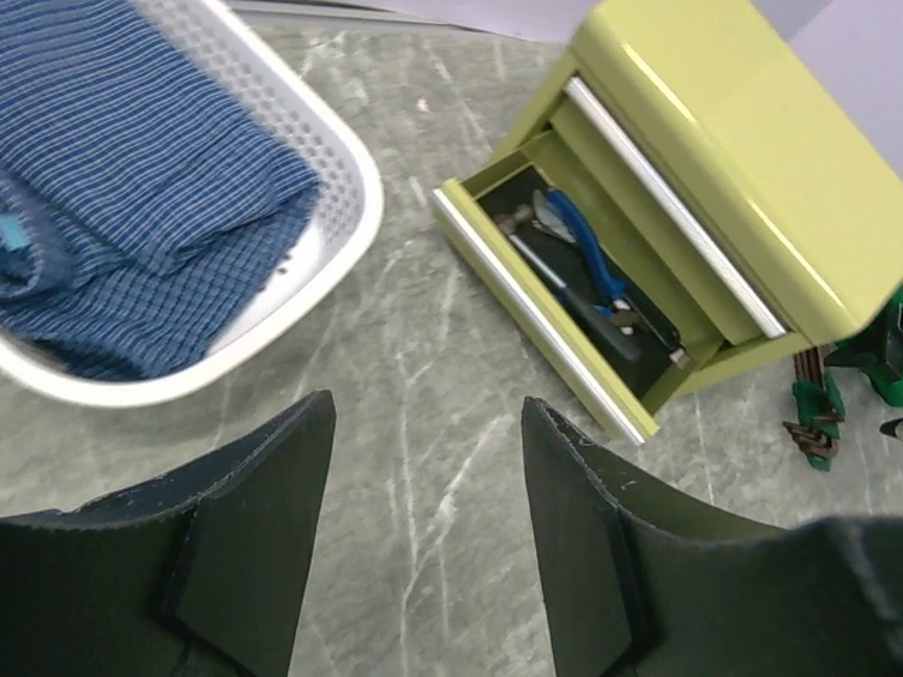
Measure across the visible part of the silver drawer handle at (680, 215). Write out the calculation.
Physical size ≈ 24.0 cm
Endpoints: (570, 81), (779, 336)
Size in pixels = sqrt((779 - 570)^2 + (336 - 81)^2) = 330 px
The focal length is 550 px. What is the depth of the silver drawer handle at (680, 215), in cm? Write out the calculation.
Depth = focal length * physical size / size in pixels = 550 * 24.0 / 330 = 40.0 cm
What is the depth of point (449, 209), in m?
0.408
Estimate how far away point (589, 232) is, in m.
0.479
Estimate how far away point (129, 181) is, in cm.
34.4
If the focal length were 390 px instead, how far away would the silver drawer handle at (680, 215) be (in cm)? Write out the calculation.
Depth = focal length * physical size / size in pixels = 390 * 24.0 / 330 = 28.4 cm
